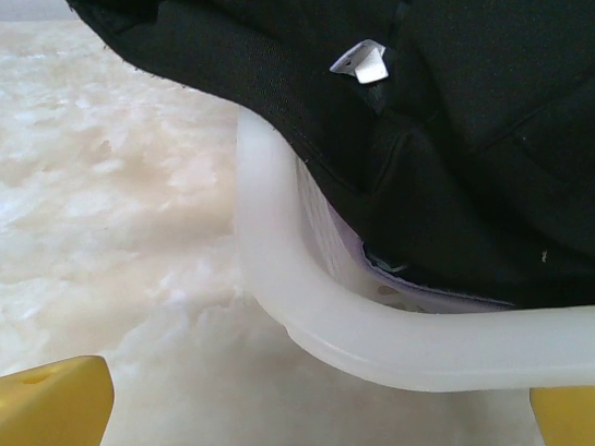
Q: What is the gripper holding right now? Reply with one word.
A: Nothing
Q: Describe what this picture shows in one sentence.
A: A black cloth item with a small shiny metal piece lies in and over the edge of a white-rimmed container on a pale, fluffy surface.
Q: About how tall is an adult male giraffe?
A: About 5 to 6 metres
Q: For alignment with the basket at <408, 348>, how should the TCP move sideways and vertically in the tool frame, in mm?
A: 13 right, 23 up
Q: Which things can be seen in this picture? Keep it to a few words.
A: Black cloth, white-rimmed container, furry surface, yellow gripper fingers
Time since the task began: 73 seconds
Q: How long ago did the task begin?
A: The task began 73 seconds ago.
